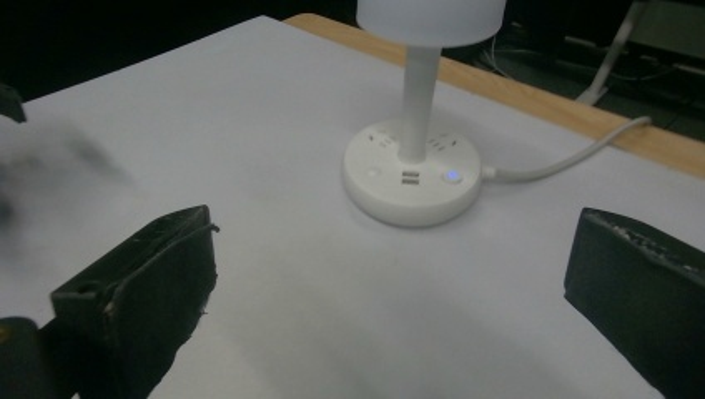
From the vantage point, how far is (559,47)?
5.973 ft

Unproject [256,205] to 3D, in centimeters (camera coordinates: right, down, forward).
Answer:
(-8.1, 0.4, 31.2)

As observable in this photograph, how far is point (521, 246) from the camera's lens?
0.277 meters

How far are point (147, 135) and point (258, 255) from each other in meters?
0.211

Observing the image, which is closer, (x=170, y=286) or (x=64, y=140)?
(x=170, y=286)

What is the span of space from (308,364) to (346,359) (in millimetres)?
24

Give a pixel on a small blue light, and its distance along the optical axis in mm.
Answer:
[451, 177], 284 mm

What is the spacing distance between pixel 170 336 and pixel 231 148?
318 millimetres

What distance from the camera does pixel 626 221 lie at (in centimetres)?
7.8

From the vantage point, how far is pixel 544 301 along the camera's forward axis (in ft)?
0.805

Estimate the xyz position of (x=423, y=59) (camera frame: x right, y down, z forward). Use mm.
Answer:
(48, -93, 237)

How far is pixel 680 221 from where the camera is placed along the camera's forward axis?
0.290 m

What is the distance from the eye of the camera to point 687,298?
6.2 centimetres

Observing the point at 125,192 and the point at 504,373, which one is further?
the point at 125,192

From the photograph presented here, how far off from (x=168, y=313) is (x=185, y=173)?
303 mm

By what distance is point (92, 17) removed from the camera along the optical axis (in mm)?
509

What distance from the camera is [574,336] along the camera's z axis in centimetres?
22.9

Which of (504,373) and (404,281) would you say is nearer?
(504,373)
